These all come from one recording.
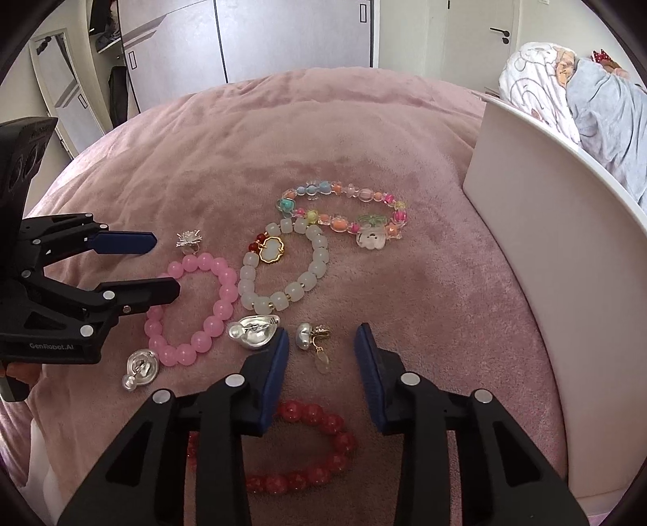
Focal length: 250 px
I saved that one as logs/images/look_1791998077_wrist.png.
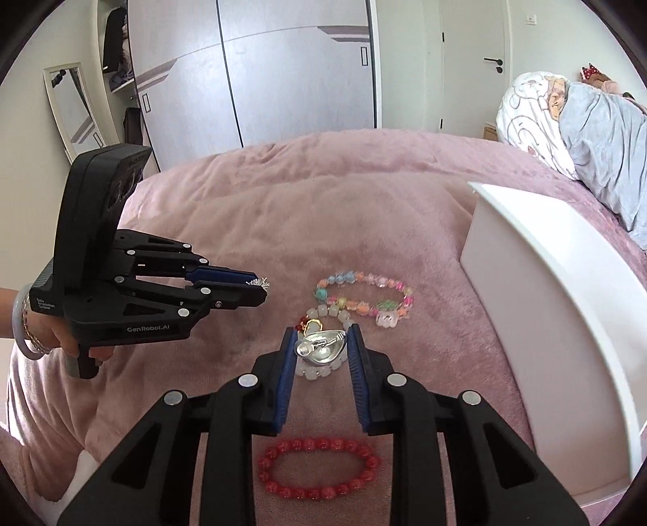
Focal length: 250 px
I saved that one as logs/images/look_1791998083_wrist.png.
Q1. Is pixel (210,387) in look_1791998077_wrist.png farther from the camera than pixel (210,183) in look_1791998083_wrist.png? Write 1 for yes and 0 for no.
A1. 0

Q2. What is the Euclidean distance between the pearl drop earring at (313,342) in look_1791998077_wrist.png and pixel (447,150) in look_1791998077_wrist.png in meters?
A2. 0.253 m

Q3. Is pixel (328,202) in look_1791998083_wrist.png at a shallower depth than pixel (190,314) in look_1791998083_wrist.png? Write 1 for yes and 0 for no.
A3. 0

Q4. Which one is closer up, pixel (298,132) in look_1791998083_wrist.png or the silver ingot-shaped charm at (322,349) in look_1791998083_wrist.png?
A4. the silver ingot-shaped charm at (322,349) in look_1791998083_wrist.png

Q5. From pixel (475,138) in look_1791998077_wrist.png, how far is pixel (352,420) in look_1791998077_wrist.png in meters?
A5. 0.367 m

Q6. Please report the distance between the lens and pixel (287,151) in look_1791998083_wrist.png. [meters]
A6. 0.438 m

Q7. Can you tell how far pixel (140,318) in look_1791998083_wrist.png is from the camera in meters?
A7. 0.108 m

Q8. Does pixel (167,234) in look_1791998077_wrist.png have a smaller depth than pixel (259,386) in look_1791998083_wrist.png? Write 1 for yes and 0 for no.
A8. 0

